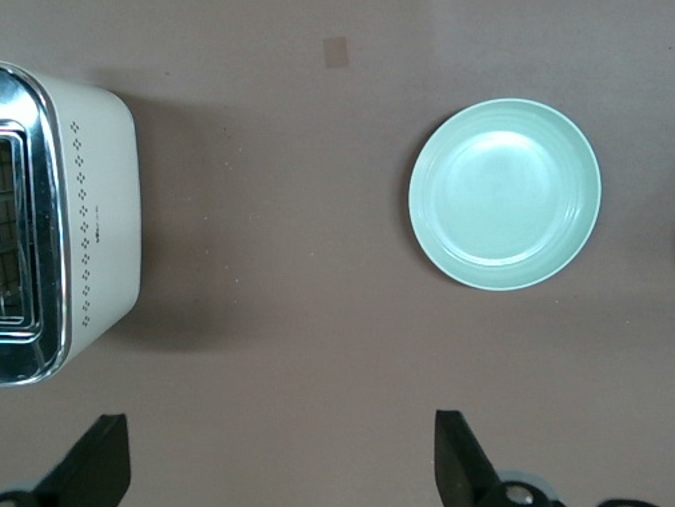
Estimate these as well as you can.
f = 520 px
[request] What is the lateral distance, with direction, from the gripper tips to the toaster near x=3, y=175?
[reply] 24.2 cm to the left
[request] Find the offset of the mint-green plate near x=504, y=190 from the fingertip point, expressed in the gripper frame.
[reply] 20.8 cm to the right; 6.9 cm up; 39.1 cm forward
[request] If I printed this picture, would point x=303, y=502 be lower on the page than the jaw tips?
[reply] yes
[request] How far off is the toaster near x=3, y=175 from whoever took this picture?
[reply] roughly 41.0 cm
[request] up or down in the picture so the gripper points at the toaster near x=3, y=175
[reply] up
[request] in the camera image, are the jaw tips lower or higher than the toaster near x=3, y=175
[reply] lower
